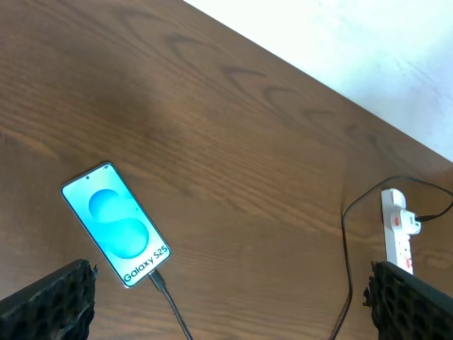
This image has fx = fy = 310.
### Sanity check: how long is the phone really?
It comes to about 146 mm.

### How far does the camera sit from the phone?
It's about 374 mm away.

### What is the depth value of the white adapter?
Somewhere near 639 mm.

